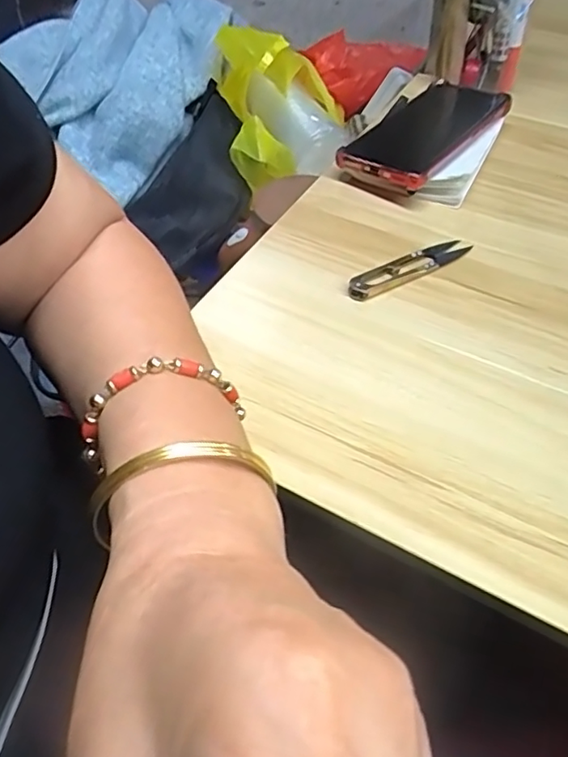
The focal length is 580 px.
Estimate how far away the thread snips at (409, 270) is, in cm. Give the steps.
Edges: (349, 296), (470, 245)
Actual size ≈ 9.4 cm
Size in pixels = √((470 - 349)² + (296 - 245)²) = 131 px
Depth = focal length × actual size / size in pixels = 580 × 9.4 / 131 = 41.6 cm
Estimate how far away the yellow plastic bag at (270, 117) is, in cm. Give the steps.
Edges: (224, 24), (258, 189)
Actual size ≈ 17.9 cm
Size in pixels = √((258 - 224)² + (189 - 24)²) = 168 px
Depth = focal length × actual size / size in pixels = 580 × 17.9 / 168 = 61.8 cm
